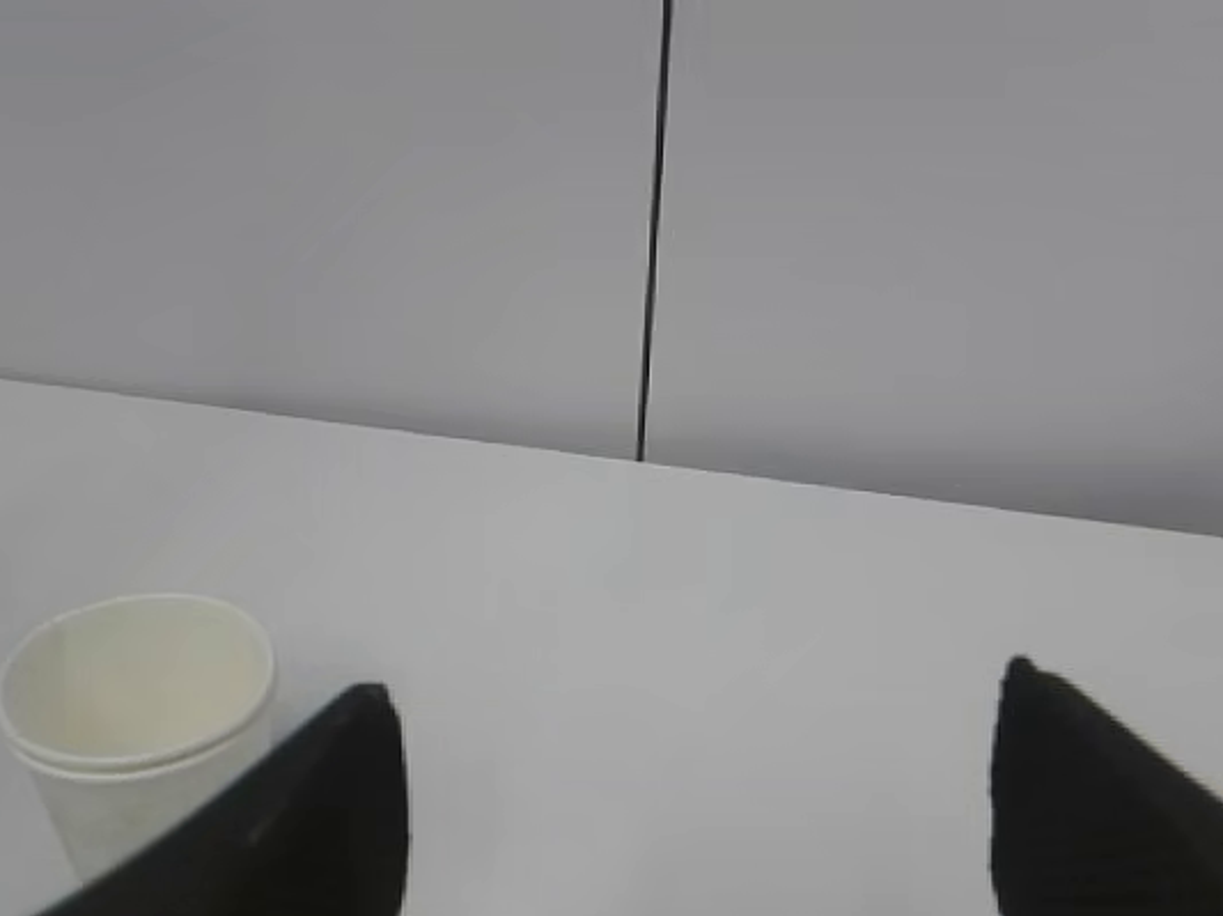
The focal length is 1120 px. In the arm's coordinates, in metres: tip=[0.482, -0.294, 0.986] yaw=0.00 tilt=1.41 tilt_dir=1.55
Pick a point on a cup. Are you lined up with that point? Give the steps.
Cup: at (129, 715)
Where the gripper would land if lowered vertically: below the picture
Error right in the picture ~ -0.156 m
Error up in the picture ~ 0.177 m
Picture right, in the arm's axes = (cos(yaw), sin(yaw)) = (cos(0.00), sin(0.00)) = (1.000, 0.000)
Picture up, in the arm's axes = (-sin(yaw), cos(yaw)) = (0.000, 1.000)
Move = error right * picture right + error up * picture up = -0.156 * (1.000, 0.000) + 0.177 * (0.000, 1.000) = (-0.156, 0.177) m
Target = tip + move = (0.482, -0.294) + (-0.156, 0.177) = (0.326, -0.117) m
Distance to move = sqrt((-0.156)**2 + 0.177**2) = 0.236 m
Lined up (within 0.02 m)? 0.236 >= 0.02, so no
